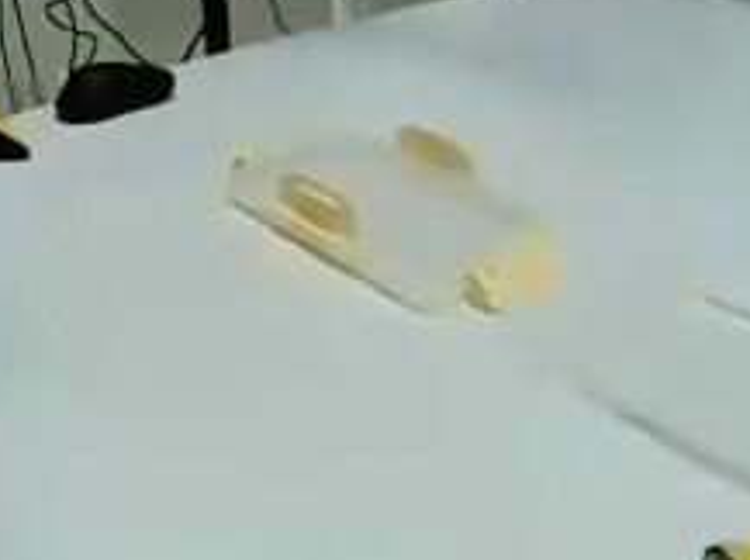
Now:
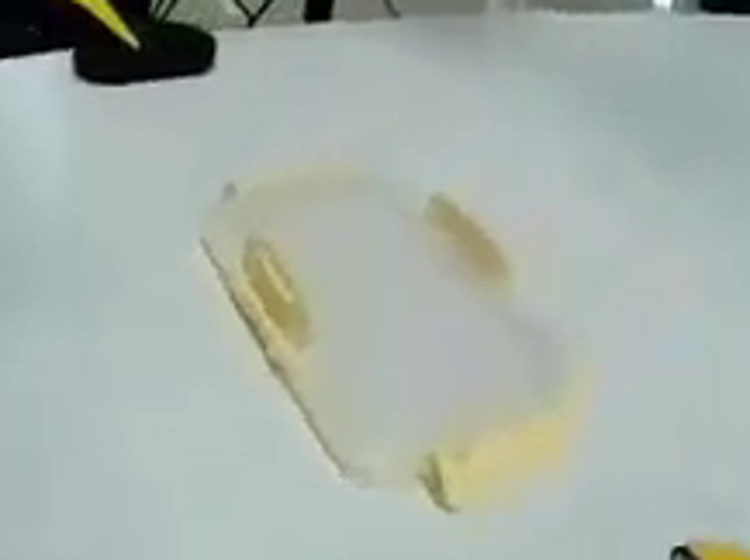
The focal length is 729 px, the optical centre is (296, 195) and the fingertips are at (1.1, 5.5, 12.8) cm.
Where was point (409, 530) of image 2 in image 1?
[474, 329]
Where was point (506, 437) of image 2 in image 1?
[516, 260]
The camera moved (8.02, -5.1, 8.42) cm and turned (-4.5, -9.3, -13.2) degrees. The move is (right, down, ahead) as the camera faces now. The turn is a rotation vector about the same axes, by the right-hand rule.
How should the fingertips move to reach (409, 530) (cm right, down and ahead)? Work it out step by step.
Same point in image 1: (474, 329)
Lens distortion: too large to triangulate
Depth by eye ~ 21.9 cm
Right of the camera ~ 3.7 cm
Down from the camera ~ 11.0 cm
Offset = (right, down, depth) - fingertips = (3.7, 11.0, 21.9) - (1.1, 5.5, 12.8) = (2.6, 5.5, 9.1) cm
Between the fingers? no
